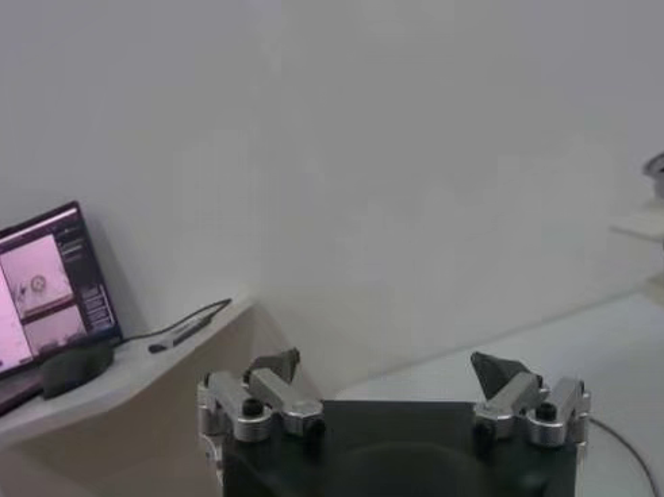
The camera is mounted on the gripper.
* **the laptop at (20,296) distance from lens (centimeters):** 83.9
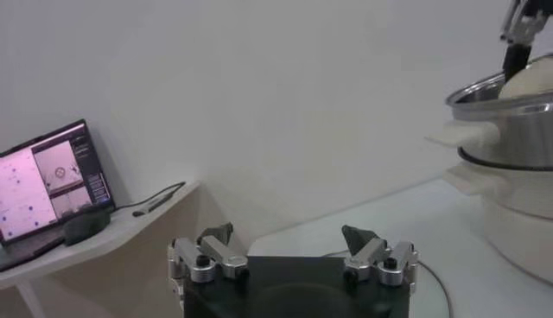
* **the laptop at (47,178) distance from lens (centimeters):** 78.4
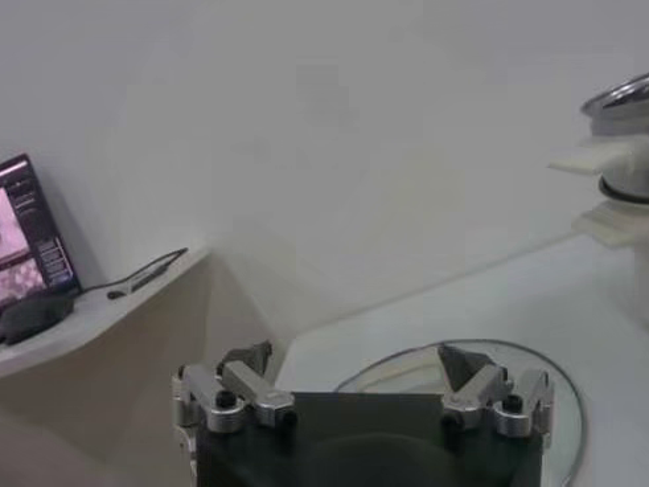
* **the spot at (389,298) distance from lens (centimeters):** 72.9
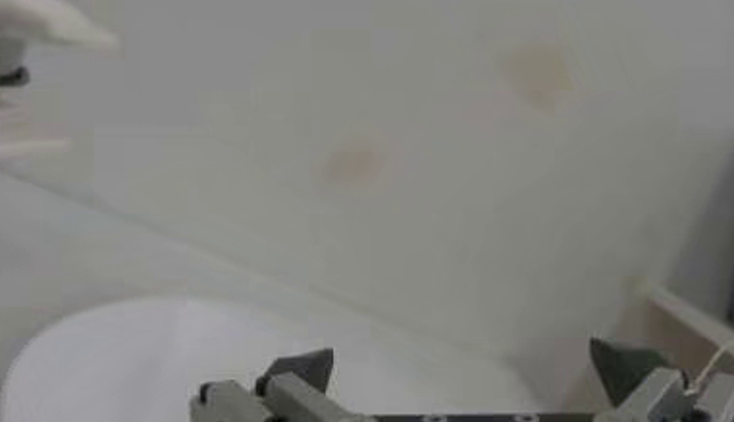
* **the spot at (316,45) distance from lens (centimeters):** 68.6
